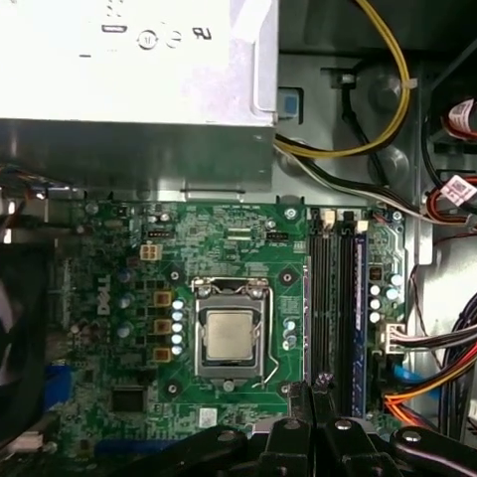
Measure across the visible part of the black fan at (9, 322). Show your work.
Physical span ≈ 9.2 cm
Edges: (9, 244), (9, 440)
Apparent span = 440 - 244 = 196 px
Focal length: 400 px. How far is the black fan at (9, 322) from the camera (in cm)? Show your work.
Depth = focal length · physical span / apparent span = 400 · 9.2 / 196 = 18.8 cm
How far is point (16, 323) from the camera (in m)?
0.197
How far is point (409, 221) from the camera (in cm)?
28.1
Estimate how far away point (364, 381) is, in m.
0.237
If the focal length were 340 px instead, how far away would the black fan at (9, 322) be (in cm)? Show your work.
Depth = focal length · physical span / apparent span = 340 · 9.2 / 196 = 16.0 cm
